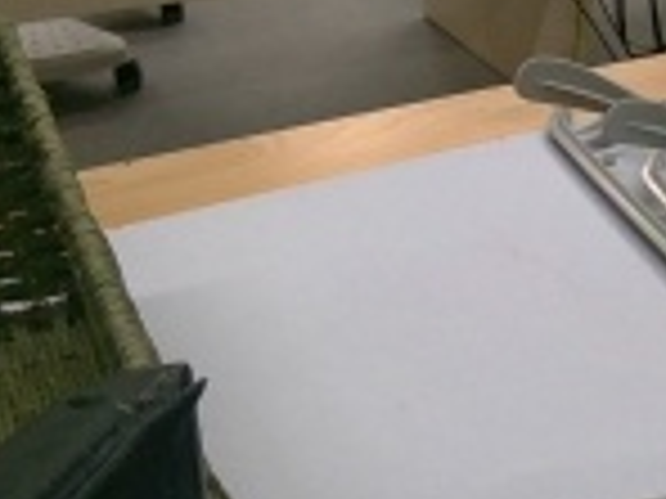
### Work out how far point 573,348 is from the camera's viewpoint.
1: 69 cm
2: 38 cm
2

### how far is it point 209,276 to point 60,182
1: 38 cm
2: 17 cm
2

### Depth estimate for point 159,227, please.
1: 47 cm
2: 85 cm
3: 277 cm
4: 153 cm
1

### Compute the depth of point 303,384 in camera coordinates.
1: 26 cm
2: 37 cm
2

### Is point 209,276 nearer the camera than point 294,11 is?
1: Yes
2: No
1

### For this image, is the camera closer to point 60,182 or not, when compared with point 627,438?
1: No
2: Yes
2

